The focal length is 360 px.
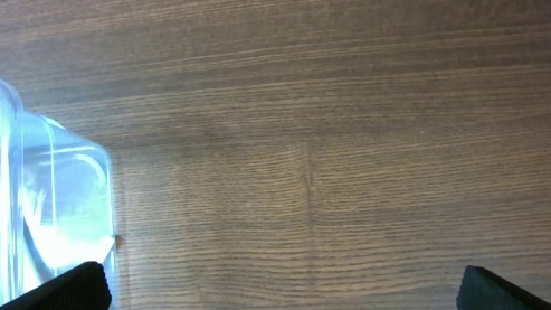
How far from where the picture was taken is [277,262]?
23.4cm

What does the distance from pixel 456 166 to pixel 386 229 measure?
6.2cm

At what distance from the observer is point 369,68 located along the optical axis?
0.249 metres

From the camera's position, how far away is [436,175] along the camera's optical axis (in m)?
0.233

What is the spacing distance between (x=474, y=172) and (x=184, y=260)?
19.6 centimetres

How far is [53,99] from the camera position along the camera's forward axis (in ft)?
0.881

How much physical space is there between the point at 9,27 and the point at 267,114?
21.7 cm

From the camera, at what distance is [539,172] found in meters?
0.227

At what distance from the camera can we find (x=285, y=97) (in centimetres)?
25.2

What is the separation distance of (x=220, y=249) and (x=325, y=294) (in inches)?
2.87

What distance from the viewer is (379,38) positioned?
252mm

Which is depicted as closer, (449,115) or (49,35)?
(449,115)

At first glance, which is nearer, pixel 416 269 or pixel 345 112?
pixel 416 269

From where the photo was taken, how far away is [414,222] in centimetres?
22.9

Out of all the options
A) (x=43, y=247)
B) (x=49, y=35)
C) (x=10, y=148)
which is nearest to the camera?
(x=10, y=148)

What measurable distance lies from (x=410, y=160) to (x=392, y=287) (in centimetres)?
8.1

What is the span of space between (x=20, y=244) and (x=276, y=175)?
14.2 cm

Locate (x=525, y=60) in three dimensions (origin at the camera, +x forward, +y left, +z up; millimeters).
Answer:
(240, -170, 64)

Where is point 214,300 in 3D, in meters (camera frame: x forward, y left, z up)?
(0.233, 0.039, -0.093)

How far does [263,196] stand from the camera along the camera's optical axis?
0.793ft

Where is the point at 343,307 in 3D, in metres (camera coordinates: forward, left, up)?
(0.225, -0.043, -0.094)

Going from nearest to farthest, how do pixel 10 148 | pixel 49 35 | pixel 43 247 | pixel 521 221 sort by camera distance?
pixel 10 148 < pixel 521 221 < pixel 43 247 < pixel 49 35

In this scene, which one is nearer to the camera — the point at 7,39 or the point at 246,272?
the point at 246,272
